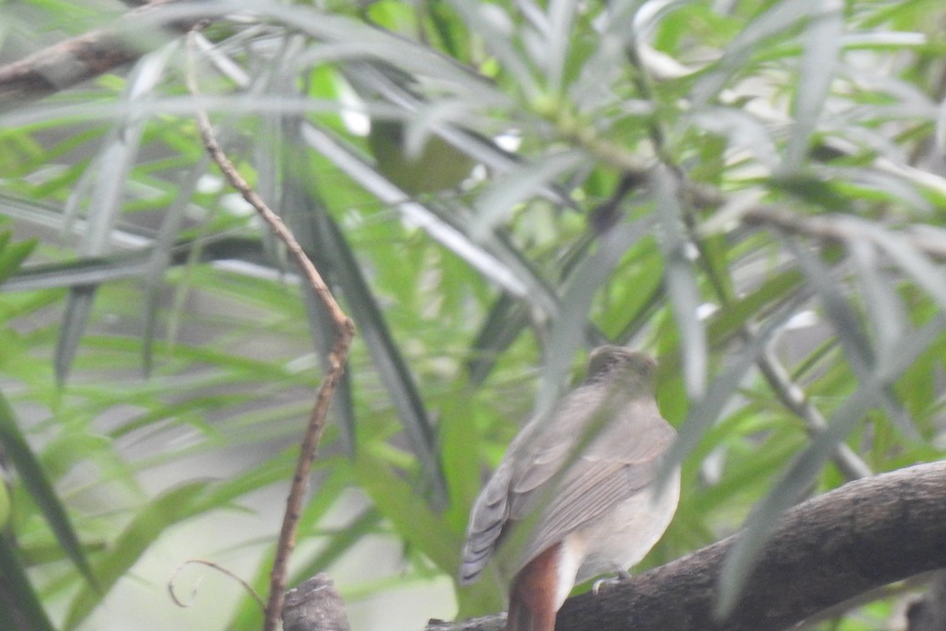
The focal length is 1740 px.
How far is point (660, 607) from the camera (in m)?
0.494
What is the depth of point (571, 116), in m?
0.539
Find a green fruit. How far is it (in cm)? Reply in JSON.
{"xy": [419, 165], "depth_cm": 64.7}
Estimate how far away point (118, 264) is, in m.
0.626
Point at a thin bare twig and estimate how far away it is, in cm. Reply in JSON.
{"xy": [333, 358], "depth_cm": 48.9}
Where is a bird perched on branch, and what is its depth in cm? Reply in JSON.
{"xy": [571, 511], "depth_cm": 59.7}
